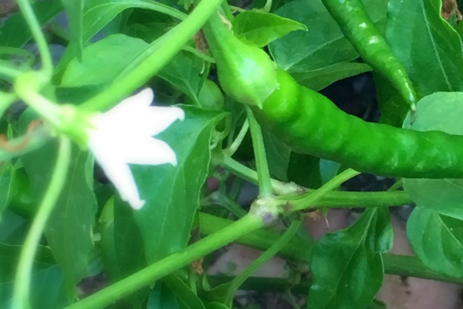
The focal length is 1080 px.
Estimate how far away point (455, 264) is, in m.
0.280
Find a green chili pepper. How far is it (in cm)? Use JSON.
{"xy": [382, 138], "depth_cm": 24.1}
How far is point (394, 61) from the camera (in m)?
0.265
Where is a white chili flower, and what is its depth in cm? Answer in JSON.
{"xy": [131, 140], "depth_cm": 17.8}
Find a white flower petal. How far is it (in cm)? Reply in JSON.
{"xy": [122, 181], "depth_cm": 17.6}
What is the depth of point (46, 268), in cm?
28.8
